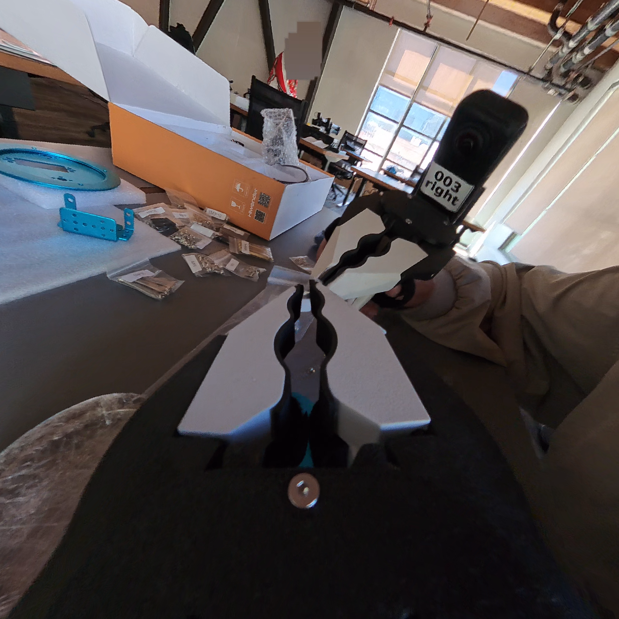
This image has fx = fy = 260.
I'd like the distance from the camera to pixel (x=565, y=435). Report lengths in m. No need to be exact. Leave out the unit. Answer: 0.28
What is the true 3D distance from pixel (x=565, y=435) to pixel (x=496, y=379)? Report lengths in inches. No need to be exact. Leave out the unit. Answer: 3
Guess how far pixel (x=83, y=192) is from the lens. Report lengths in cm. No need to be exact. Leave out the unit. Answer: 29
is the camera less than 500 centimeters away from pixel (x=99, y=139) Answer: yes
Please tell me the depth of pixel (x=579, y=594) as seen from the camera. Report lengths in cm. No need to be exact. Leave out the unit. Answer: 17
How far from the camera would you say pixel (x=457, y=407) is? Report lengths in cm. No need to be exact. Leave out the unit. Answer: 7
